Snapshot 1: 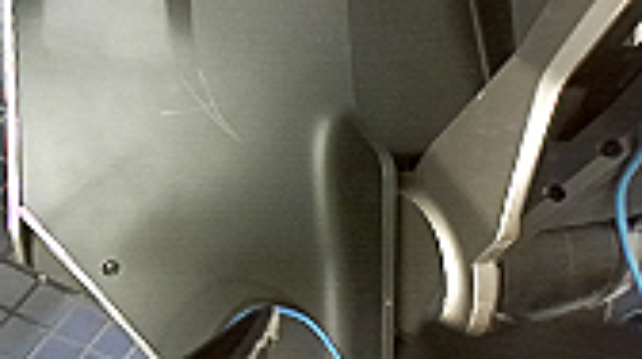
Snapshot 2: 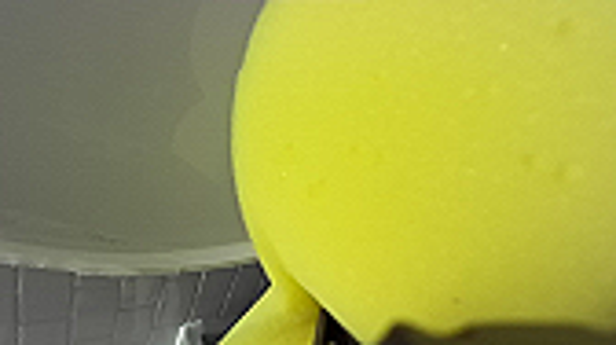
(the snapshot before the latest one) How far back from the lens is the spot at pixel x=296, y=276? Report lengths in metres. ~0.248 meters
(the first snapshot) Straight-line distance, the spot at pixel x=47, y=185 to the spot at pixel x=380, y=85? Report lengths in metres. ~0.265 meters
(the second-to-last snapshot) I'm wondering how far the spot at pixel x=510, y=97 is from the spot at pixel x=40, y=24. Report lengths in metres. ~0.269 meters
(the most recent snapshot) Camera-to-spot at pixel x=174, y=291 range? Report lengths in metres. ~0.675 meters
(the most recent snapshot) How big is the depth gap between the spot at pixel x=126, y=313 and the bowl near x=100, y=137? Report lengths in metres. ~0.420 meters
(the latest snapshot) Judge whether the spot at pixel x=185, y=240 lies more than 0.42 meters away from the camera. nope
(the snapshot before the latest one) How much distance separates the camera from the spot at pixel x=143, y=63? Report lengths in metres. ~0.218 meters
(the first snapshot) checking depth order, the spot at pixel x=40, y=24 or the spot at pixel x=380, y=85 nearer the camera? the spot at pixel x=40, y=24
